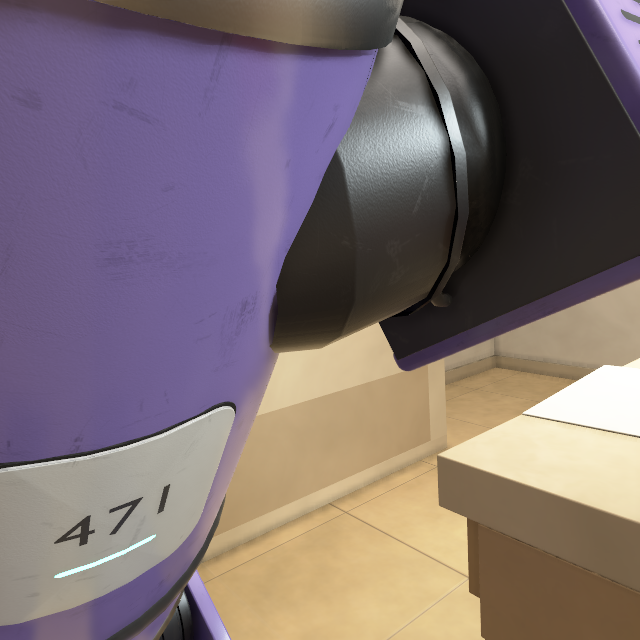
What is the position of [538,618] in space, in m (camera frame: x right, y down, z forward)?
(0.207, 0.283, 0.494)

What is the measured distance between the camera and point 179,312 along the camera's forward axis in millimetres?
132

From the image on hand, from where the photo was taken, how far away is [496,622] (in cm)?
53.3

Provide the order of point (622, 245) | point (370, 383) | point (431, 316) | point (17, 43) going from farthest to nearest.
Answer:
point (370, 383), point (431, 316), point (622, 245), point (17, 43)

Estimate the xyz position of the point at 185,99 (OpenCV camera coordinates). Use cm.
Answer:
(-2.5, -4.2, 9.9)

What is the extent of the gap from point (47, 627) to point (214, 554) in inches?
66.74

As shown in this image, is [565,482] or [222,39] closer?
[222,39]

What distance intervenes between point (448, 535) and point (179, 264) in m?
1.881

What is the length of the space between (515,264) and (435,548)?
171.7cm

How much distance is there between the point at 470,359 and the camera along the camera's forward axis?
3.784 metres

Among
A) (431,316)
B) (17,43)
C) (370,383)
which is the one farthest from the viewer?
(370,383)

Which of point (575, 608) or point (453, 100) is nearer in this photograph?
point (453, 100)

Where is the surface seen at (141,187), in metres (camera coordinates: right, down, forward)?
(-0.036, -0.027, 0.104)

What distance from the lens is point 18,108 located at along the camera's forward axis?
8.6 centimetres

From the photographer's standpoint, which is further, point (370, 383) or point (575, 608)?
point (370, 383)

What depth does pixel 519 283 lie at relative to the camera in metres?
0.210

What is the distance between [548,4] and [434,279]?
10.0 centimetres

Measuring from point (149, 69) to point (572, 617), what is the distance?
1.804ft

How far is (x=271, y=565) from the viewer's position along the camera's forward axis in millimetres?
1681

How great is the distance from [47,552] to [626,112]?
0.234 m

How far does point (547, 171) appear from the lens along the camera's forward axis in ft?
0.626

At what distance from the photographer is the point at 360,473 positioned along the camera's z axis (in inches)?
84.87

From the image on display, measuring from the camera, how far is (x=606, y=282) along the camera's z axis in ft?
0.616
